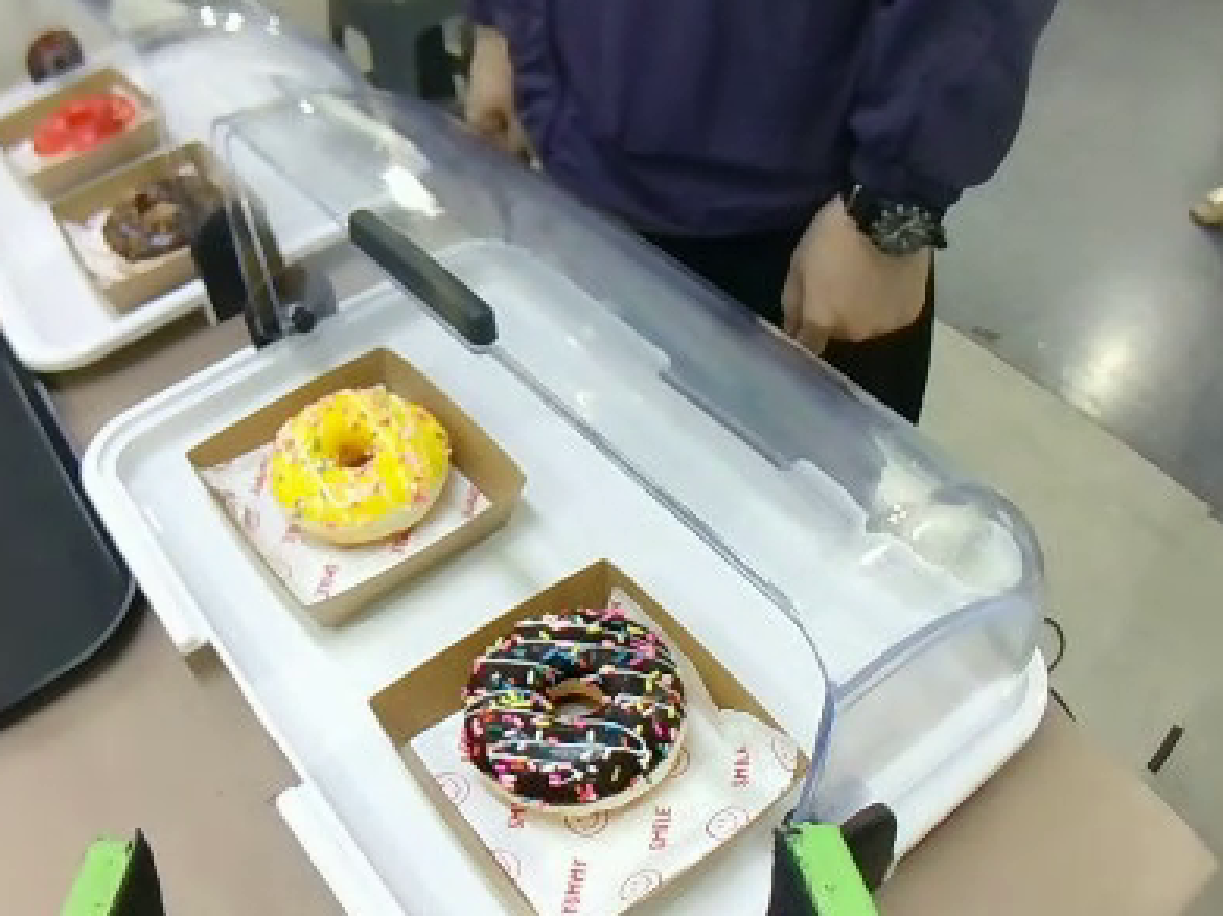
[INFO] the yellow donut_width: 8.7 cm
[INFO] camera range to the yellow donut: 59.0 cm
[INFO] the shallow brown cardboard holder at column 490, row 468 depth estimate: 57.5 cm
